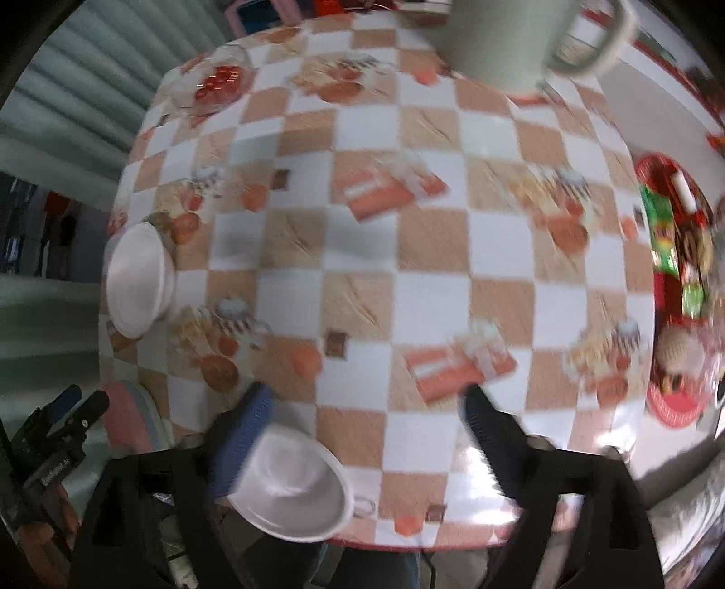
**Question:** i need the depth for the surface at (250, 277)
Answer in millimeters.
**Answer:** Relative to the camera, the surface at (250, 277) sits at a depth of 258mm.

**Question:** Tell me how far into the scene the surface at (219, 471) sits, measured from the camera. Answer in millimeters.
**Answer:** The picture puts the surface at (219, 471) at a depth of 61mm.

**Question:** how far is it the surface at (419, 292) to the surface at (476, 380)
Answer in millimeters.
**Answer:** The real-world distance between the surface at (419, 292) and the surface at (476, 380) is approximately 98mm.

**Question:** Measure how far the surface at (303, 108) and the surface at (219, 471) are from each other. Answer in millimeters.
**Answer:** Straight-line distance, the surface at (303, 108) to the surface at (219, 471): 341mm.

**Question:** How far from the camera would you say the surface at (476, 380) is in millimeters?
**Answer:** From the viewpoint of this photo, the surface at (476, 380) is 236mm away.

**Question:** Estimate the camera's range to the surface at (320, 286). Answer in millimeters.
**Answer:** The scene depth at the surface at (320, 286) is 251mm.

